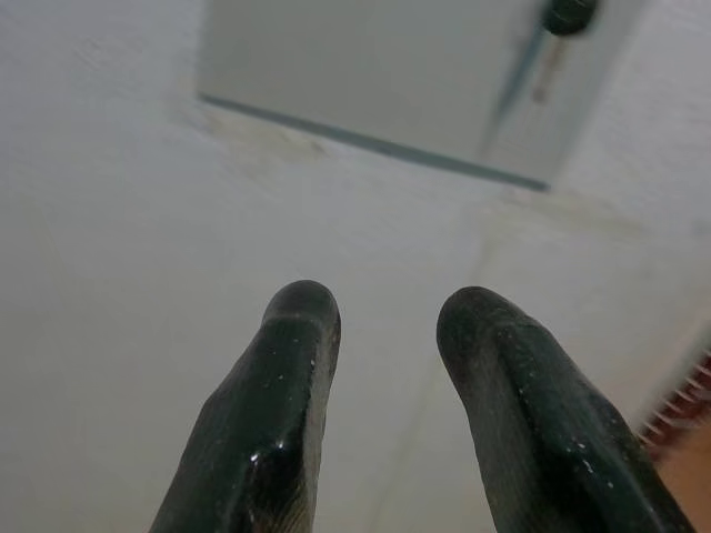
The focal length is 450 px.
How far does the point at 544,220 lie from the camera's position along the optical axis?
0.393 metres

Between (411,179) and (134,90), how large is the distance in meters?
0.201

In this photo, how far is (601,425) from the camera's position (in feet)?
0.201

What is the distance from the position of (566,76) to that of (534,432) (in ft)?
1.097

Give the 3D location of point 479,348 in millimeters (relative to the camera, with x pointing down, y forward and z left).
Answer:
(15, 83, -22)

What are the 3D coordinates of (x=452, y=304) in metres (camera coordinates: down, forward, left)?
(0.008, 0.098, -0.020)

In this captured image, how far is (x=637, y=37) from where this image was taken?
1.062 feet

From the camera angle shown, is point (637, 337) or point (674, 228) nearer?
point (674, 228)

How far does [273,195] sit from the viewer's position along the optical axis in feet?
1.166

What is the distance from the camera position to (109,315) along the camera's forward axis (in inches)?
15.56

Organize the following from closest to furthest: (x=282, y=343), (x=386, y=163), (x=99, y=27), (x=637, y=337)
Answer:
(x=282, y=343), (x=99, y=27), (x=386, y=163), (x=637, y=337)

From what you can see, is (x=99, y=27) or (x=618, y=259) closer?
(x=99, y=27)

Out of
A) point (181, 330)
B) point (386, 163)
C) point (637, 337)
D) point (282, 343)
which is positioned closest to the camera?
point (282, 343)

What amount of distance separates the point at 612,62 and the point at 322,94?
0.678 feet

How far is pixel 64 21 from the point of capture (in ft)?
0.933

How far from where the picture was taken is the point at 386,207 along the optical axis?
37.1 centimetres

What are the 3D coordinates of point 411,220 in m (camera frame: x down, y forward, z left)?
(-0.036, 0.379, -0.043)

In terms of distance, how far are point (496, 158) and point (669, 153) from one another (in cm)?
14.6

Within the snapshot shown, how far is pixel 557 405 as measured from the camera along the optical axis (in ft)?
0.205

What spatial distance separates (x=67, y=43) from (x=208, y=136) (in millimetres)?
96

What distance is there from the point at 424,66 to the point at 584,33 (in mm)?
111

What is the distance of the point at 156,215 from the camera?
35.4 centimetres
